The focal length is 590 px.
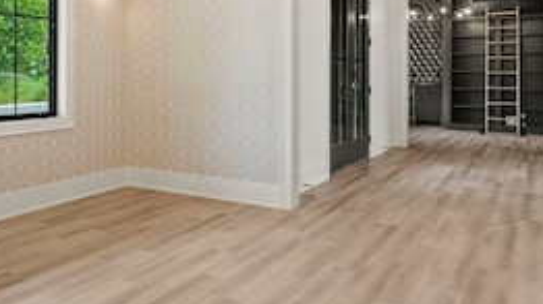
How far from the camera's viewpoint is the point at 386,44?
9602 millimetres

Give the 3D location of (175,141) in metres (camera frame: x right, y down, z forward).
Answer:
(-0.94, -0.10, 5.63)

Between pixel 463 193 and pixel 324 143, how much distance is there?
1413 millimetres

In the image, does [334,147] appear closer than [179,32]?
No

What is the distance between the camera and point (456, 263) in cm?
398

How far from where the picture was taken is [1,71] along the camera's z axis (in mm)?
4303

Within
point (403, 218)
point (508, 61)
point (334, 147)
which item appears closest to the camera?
point (403, 218)

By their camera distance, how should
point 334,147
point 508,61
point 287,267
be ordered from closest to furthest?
point 287,267
point 334,147
point 508,61

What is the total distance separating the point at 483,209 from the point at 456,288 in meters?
2.15

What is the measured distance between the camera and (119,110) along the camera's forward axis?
18.6 ft

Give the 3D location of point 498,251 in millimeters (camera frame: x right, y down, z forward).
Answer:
(1364, 604, 4307)

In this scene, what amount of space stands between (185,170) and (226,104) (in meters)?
0.77

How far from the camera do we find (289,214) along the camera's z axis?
198 inches

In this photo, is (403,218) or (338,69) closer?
(403,218)

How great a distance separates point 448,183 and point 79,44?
13.5ft

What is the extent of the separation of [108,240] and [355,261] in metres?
1.57

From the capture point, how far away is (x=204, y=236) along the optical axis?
13.7 feet

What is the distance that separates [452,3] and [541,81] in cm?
223

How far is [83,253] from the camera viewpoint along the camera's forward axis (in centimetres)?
361

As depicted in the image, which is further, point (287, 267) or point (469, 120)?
point (469, 120)

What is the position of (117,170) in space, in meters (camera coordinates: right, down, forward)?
(-1.52, 0.19, 5.65)

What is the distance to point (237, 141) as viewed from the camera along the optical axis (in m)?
5.37

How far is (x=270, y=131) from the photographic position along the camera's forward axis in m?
5.25
